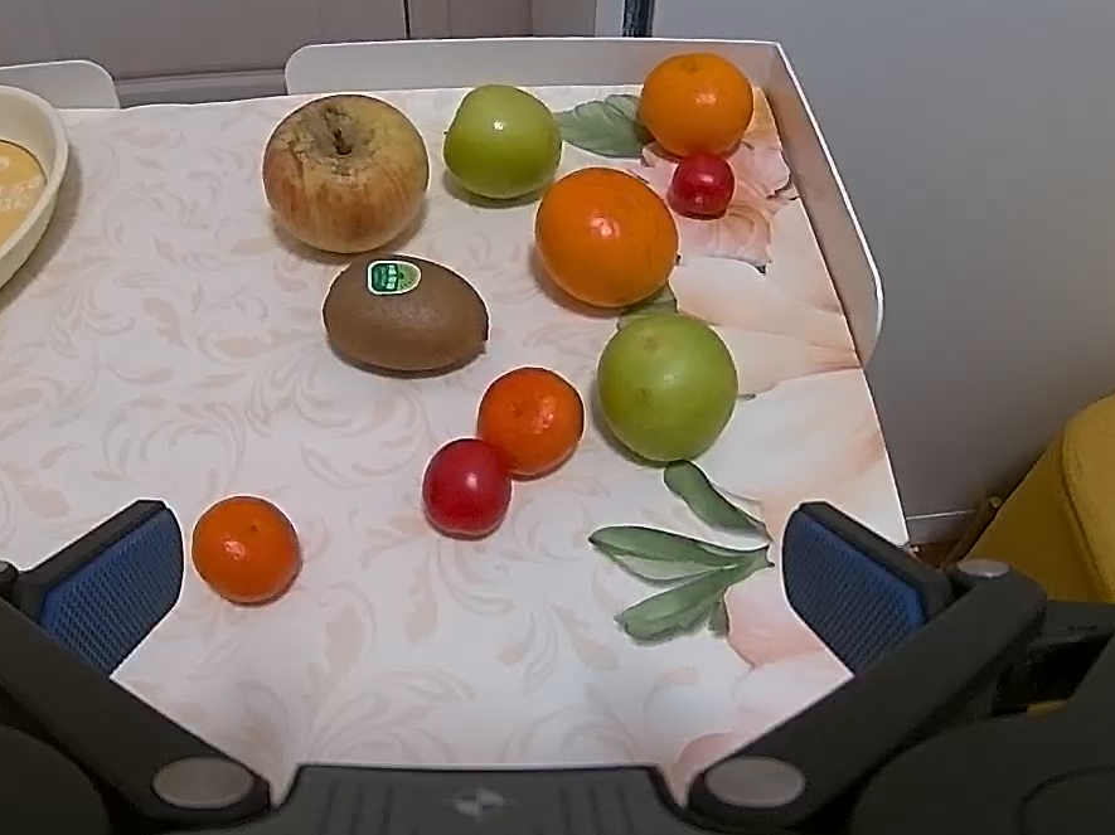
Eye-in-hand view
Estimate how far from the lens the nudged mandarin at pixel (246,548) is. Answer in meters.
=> It's about 0.295 meters away.
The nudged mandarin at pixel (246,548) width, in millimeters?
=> Around 39 millimeters across.
